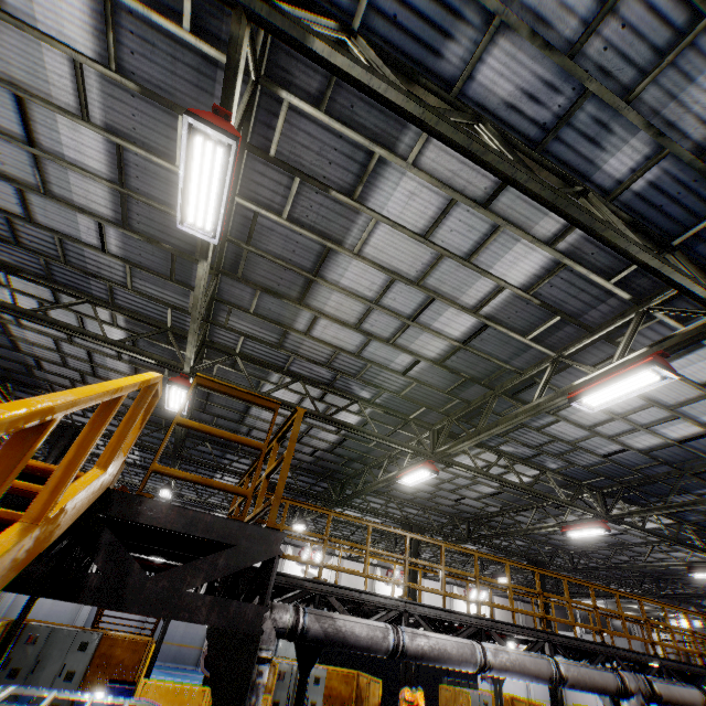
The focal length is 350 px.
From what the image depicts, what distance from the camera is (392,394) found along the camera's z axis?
1041cm

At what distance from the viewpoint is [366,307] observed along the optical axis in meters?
7.87

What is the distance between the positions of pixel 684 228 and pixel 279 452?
14748 mm

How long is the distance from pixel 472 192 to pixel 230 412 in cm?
1108

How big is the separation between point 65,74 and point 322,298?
5.25m

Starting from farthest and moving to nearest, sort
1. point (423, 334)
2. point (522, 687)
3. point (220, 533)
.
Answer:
point (522, 687)
point (423, 334)
point (220, 533)

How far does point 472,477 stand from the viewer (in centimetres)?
1465

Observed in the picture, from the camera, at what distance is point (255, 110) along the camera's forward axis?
510cm

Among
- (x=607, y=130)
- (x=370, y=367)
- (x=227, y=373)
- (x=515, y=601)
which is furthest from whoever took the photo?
(x=515, y=601)

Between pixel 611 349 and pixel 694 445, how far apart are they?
567cm

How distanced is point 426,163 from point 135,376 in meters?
4.86

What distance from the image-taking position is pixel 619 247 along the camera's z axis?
4.68 metres

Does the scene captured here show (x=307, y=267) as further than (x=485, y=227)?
Yes

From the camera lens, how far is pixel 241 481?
693 cm

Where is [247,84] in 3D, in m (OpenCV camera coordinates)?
(-1.40, -3.58, 4.71)

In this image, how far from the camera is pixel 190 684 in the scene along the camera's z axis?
10781 mm

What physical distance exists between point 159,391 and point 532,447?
462 inches

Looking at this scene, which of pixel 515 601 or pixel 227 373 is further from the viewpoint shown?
pixel 515 601

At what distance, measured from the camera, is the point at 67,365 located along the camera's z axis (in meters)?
12.2

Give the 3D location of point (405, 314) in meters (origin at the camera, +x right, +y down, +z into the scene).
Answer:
(1.17, -0.85, 7.88)

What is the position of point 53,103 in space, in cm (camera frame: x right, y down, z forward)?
(-461, -384, 543)

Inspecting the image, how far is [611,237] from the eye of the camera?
181 inches

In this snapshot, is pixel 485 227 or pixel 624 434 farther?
pixel 624 434
